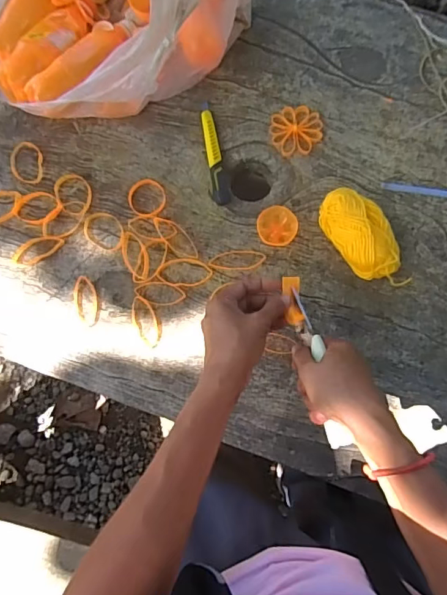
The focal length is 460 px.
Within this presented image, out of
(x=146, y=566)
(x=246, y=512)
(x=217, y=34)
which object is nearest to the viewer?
(x=146, y=566)

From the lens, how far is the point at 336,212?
1.717 feet

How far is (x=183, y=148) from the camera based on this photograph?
0.600 meters

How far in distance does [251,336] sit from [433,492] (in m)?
0.192

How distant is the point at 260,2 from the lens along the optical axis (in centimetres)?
61.1

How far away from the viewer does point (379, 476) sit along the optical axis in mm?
368

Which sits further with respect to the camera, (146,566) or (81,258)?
(81,258)

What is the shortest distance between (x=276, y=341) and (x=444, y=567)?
28.6 centimetres

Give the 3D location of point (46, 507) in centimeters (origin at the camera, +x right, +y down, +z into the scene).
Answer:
(-47.7, 56.7, 127.0)

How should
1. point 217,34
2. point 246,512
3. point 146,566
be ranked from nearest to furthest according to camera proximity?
point 146,566 < point 246,512 < point 217,34

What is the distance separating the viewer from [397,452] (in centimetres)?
35.4

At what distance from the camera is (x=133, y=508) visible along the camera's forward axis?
354 millimetres

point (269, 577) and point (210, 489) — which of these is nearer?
point (269, 577)

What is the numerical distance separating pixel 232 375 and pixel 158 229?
24.9 centimetres

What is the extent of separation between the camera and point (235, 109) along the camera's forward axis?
1.955 feet

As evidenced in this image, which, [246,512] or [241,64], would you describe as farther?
[241,64]

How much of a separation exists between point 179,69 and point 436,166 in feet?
1.134

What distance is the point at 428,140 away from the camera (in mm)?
574

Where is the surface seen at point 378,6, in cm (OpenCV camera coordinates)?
(20.5, -38.4, 59.8)

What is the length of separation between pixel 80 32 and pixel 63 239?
270 mm

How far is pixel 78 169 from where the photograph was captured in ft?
1.983

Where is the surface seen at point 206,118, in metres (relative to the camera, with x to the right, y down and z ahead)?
(-0.020, -0.229, 0.590)

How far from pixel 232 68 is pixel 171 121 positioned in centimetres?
10.8
